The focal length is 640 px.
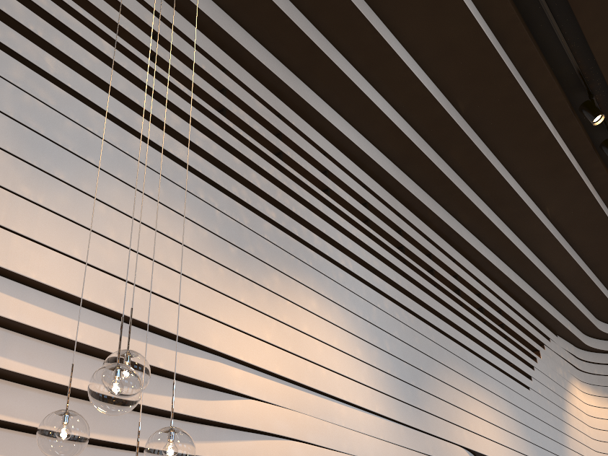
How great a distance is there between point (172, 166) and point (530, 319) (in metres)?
6.37

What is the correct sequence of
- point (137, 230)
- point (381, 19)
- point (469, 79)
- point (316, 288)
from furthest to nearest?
point (469, 79) → point (381, 19) → point (316, 288) → point (137, 230)

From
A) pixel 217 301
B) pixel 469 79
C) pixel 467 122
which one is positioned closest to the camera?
pixel 217 301

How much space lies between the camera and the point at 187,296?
3.34m

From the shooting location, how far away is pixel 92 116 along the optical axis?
328 centimetres

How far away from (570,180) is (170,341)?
540 centimetres

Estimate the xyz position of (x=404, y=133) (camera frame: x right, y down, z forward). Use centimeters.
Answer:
(89, -83, 580)

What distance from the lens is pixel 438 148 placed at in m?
6.28

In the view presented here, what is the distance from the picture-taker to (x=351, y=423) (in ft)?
13.7

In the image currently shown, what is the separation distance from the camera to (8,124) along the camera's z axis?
2.85 meters

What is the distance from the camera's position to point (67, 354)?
9.14 feet

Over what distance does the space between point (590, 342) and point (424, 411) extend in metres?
5.89

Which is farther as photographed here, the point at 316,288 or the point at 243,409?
the point at 316,288

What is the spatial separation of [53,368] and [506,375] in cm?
565

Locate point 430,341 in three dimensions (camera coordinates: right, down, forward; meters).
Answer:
(1.13, 1.01, 5.61)

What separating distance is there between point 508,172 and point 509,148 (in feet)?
1.27

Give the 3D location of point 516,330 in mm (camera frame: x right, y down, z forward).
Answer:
(2668, 1277, 7910)

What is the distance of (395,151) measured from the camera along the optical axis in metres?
6.02

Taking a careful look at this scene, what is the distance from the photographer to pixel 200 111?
4196mm

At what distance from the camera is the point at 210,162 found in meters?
4.05

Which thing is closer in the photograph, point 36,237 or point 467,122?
point 36,237

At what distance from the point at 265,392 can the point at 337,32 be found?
2890mm

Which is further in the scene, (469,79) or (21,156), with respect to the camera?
(469,79)
